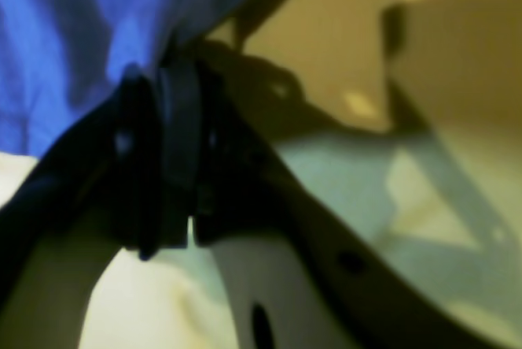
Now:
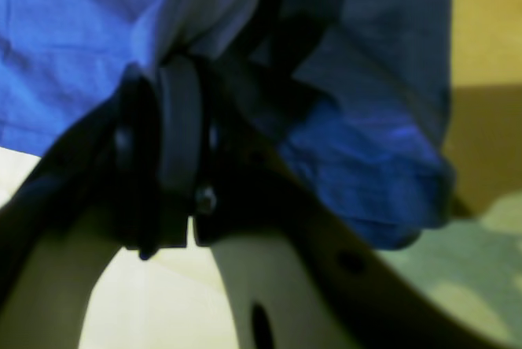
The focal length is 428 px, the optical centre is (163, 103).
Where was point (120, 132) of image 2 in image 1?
on the gripper
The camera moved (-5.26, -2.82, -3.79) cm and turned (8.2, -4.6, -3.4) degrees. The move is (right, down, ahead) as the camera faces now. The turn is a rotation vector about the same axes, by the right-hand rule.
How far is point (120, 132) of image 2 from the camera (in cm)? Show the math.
Match in image 1: it moves with the camera, so can't triangulate
Depth by eye ≈ 9.1 cm
